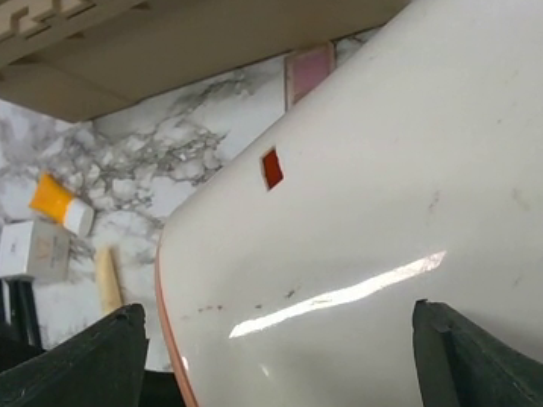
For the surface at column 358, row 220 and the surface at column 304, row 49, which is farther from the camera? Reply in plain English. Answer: the surface at column 304, row 49
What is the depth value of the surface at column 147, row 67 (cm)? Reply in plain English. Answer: Maybe 55.6 centimetres.
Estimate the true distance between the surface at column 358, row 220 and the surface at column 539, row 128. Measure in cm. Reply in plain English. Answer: Just about 5.3 centimetres.
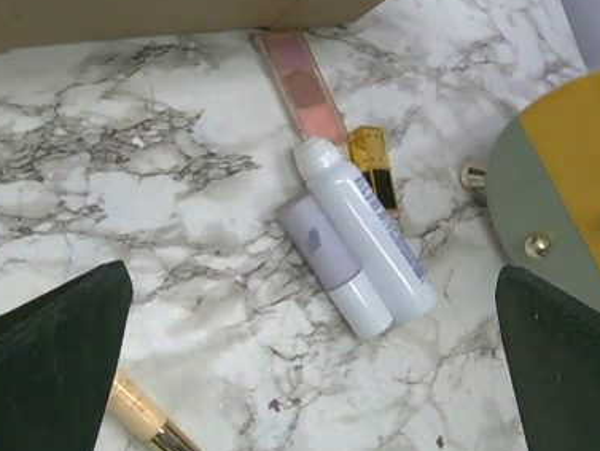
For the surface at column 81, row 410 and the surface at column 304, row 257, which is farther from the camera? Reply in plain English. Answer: the surface at column 304, row 257
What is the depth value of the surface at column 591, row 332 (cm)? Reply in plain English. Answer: Maybe 9.7 centimetres.
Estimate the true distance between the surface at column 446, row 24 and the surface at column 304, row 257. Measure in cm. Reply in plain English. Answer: Just about 34.8 centimetres.
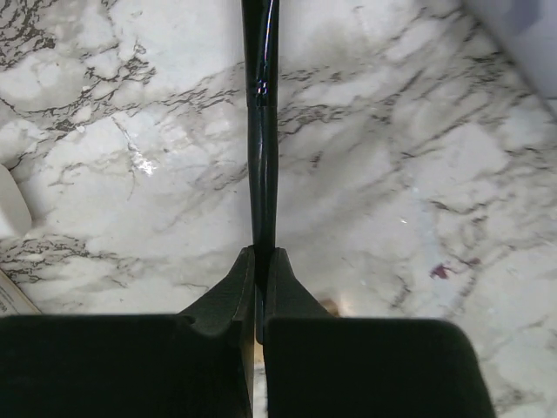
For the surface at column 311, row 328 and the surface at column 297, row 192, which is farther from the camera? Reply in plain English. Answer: the surface at column 297, row 192
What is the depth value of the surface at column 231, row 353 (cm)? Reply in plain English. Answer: Maybe 6.2 centimetres.
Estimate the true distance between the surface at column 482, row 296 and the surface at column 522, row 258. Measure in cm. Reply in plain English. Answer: Just about 2.7 centimetres.
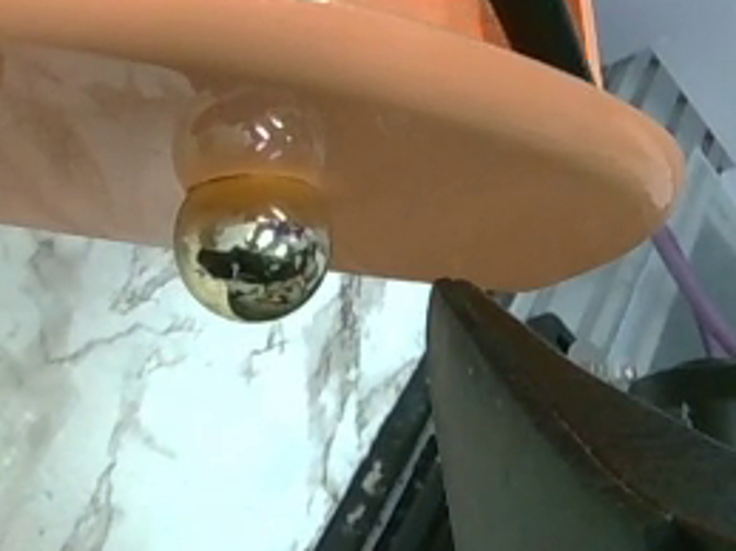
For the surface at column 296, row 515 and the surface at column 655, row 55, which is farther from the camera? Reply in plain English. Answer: the surface at column 655, row 55
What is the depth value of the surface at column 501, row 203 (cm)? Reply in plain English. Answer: Maybe 17.3 centimetres.
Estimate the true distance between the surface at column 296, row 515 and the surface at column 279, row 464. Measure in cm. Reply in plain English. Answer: Just about 1.9 centimetres.
